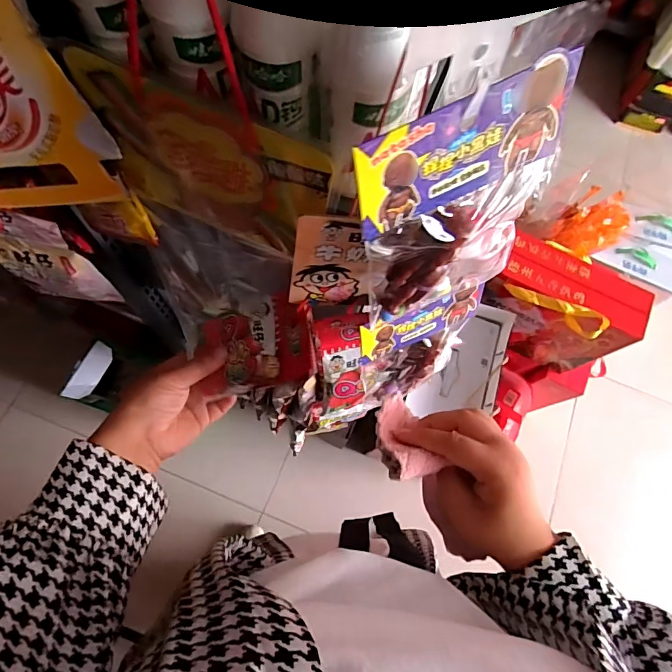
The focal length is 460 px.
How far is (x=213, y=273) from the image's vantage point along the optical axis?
505 millimetres

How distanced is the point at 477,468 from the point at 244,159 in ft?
0.901

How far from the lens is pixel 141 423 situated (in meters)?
0.403

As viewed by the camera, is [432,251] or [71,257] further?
[71,257]

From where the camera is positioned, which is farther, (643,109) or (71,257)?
(643,109)

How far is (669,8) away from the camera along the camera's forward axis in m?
1.794

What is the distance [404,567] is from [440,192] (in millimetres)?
260

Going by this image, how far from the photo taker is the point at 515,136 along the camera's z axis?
9.27 inches

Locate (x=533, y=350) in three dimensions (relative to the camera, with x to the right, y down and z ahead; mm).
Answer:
(545, 41, 1260)

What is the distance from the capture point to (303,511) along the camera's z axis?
140.2cm

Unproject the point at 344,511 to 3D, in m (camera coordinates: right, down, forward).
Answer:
(0.027, 0.532, 1.382)

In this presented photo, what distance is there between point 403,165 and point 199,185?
20.2 cm

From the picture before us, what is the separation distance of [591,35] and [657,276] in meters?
1.266

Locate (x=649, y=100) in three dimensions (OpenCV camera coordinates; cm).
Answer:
(133.2, -99.9, 193.9)

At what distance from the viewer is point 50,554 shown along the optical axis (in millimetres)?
301

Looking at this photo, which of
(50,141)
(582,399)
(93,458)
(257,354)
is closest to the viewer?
(50,141)

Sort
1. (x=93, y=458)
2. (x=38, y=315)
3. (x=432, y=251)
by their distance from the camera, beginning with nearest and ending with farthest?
(x=432, y=251), (x=93, y=458), (x=38, y=315)

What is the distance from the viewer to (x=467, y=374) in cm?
99.4

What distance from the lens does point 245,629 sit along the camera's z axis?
0.206 meters

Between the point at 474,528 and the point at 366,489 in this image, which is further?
the point at 366,489

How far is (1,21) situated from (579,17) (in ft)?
7.729

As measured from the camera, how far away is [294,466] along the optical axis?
144.2cm

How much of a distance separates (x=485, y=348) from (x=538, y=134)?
811mm
